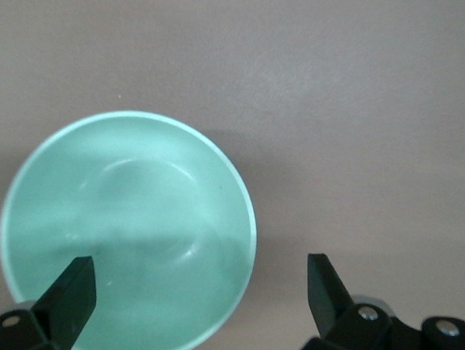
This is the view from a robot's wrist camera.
Tell me the end-effector-frame translation to the green bowl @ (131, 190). Use centimetres. Roughly is fine. Just the number. Count left and down and forward as positive.
[5, -1, 7]
